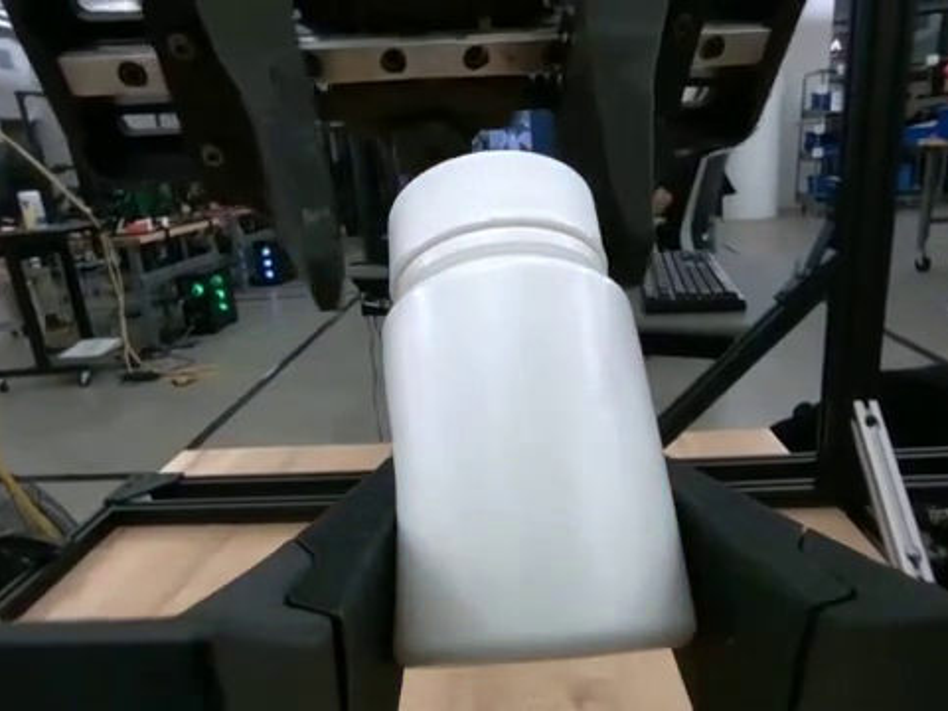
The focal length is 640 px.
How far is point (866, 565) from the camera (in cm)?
6.5
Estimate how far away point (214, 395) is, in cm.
363.7
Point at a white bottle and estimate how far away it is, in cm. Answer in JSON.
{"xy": [542, 561], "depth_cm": 7.0}
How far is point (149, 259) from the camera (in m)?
4.780
